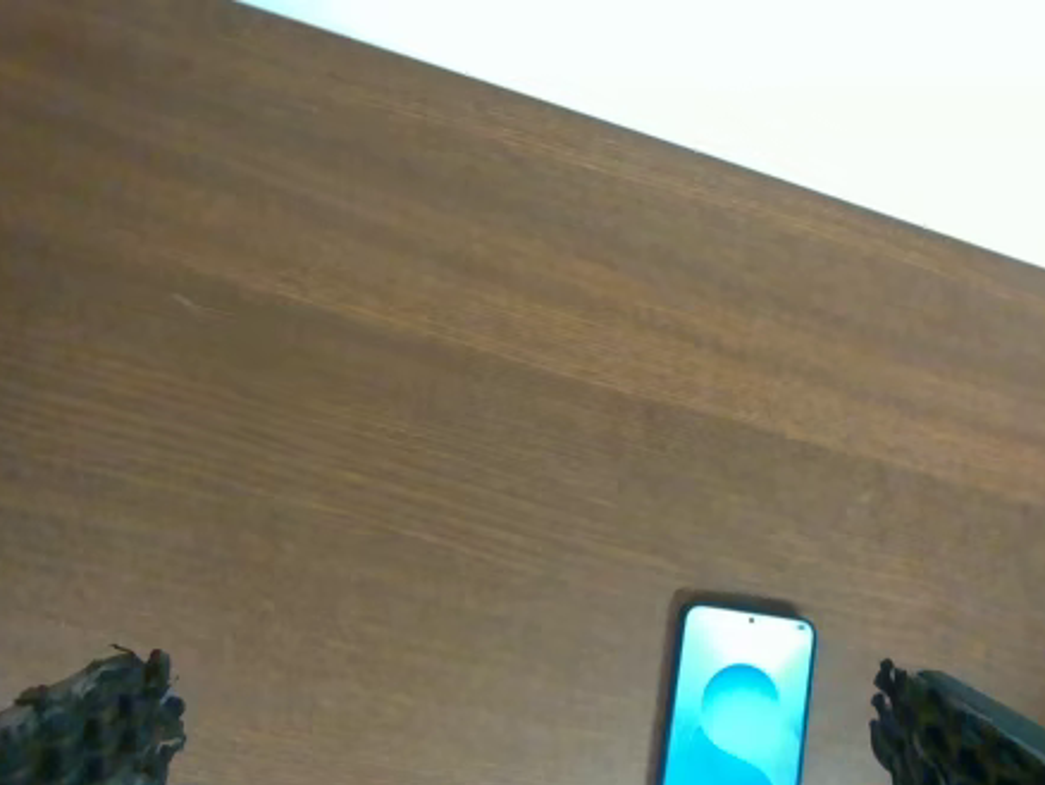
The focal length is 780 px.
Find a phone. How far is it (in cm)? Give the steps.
Position in the image: (745, 647)
Endpoints: (663, 727), (803, 743)
Size in the image = sqrt((803 - 663)**2 + (743 - 727)**2) = 141 px
Actual size ~ 7.7 cm
Distance from the camera = focal length * actual size / size in the image = 780 * 7.7 / 141 = 42.6 cm
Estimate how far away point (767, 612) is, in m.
0.42
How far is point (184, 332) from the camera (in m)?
0.39
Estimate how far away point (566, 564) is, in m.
0.41
